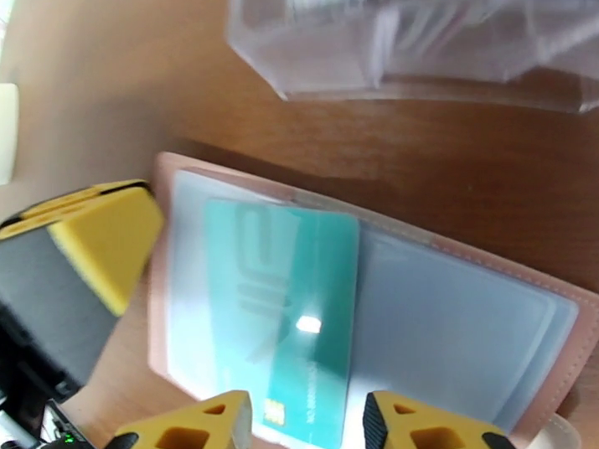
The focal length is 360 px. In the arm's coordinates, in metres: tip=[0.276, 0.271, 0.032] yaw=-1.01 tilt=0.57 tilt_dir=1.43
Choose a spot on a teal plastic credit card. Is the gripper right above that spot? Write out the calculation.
Teal plastic credit card: pixel (281, 263)
Where the gripper would land: (358, 360)
Error right in the image ≈ -0.027 m
Error up in the image ≈ 0.032 m
Image right, in the arm's axes = (cos(yaw), sin(yaw)) = (cos(-1.01), sin(-1.01)) = (0.532, -0.847)
Image up, in the arm's axes = (-sin(yaw), cos(yaw)) = (0.847, 0.532)
Move = error right × image right + error up × image up = -0.027 × (0.532, -0.847) + 0.032 × (0.847, 0.532) = (0.013, 0.040) m
Goal = tip + move = (0.276, 0.271) + (0.013, 0.040) = (0.289, 0.311) m
Length of the move = √(0.013² + 0.040²) = 0.042 m
Lined up (within 0.02 m)? 0.042 ≥ 0.02, so no
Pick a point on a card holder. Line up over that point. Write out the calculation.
Card holder: pixel (465, 330)
Where the gripper would land: (358, 360)
Error right in the image ≈ 0.033 m
Error up in the image ≈ 0.016 m
Image right, in the arm's axes = (cos(yaw), sin(yaw)) = (cos(-1.01), sin(-1.01)) = (0.532, -0.847)
Image up, in the arm's axes = (-sin(yaw), cos(yaw)) = (0.847, 0.532)
Move = error right × image right + error up × image up = 0.033 × (0.532, -0.847) + 0.016 × (0.847, 0.532) = (0.031, -0.019) m
Goal = tip + move = (0.276, 0.271) + (0.031, -0.019) = (0.307, 0.252) m
Length of the move = √(0.031² + (-0.019)²) = 0.036 m
Lined up already (within 0.02 m)? 0.036 ≥ 0.02, so no
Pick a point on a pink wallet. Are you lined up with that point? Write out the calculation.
Pink wallet: pixel (572, 309)
Where the gripper would land: (358, 360)
Error right in the image ≈ 0.067 m
Error up in the image ≈ 0.024 m
Image right, in the arm's axes = (cos(yaw), sin(yaw)) = (cos(-1.01), sin(-1.01)) = (0.532, -0.847)
Image up, in the arm's axes = (-sin(yaw), cos(yaw)) = (0.847, 0.532)
Move = error right × image right + error up × image up = 0.067 × (0.532, -0.847) + 0.024 × (0.847, 0.532) = (0.056, -0.044) m
Goal = tip + move = (0.276, 0.271) + (0.056, -0.044) = (0.332, 0.227) m
Length of the move = √(0.056² + (-0.044)²) = 0.071 m
Lined up (within 0.02 m)? 0.071 ≥ 0.02, so no
